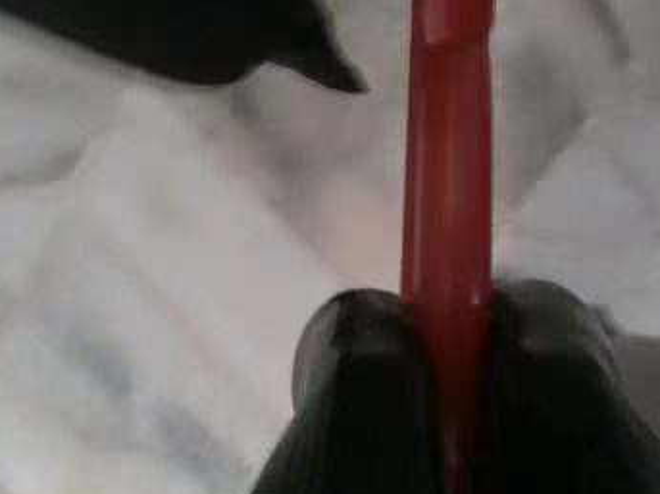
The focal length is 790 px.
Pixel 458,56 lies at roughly 8 cm from the camera.
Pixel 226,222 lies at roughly 64 cm from the camera.
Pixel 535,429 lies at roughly 6 cm from the camera.
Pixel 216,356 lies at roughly 65 cm from the camera.
